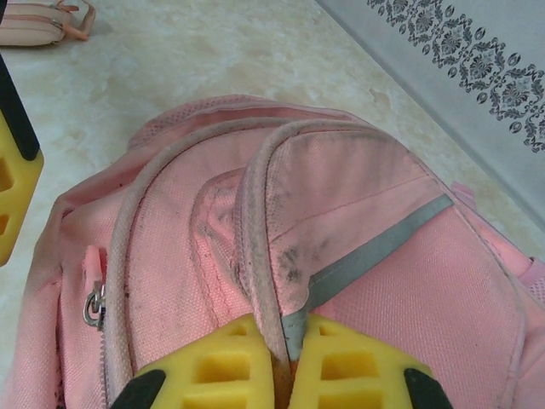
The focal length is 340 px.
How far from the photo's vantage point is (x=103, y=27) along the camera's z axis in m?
0.44

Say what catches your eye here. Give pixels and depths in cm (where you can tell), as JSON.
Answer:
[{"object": "small pink pouch", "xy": [34, 22], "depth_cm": 36.7}, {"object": "grey reflective strip", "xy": [375, 247]}, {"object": "bag", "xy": [357, 212]}]

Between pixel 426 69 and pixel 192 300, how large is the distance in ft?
1.76

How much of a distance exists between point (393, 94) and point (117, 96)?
14.63 inches

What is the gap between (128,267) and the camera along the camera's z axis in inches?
4.06

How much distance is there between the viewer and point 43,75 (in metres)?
0.36

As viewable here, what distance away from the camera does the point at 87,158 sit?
11.99 inches

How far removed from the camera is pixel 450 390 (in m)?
0.18

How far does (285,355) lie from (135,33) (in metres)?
0.49

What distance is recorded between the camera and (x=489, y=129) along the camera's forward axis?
1.461ft

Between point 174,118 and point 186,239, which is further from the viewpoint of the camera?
point 174,118

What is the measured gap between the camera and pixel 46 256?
12.9 centimetres

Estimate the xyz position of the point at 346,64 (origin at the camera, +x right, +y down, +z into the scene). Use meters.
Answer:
(0.113, -0.221, 0.511)

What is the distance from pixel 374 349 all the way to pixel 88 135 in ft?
1.10

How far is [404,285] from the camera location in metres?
0.20

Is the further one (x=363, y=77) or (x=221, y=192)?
(x=363, y=77)

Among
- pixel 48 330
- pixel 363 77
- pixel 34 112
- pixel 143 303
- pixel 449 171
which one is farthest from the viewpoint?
pixel 363 77

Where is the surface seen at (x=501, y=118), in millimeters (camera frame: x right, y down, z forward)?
(297, -117, 430)
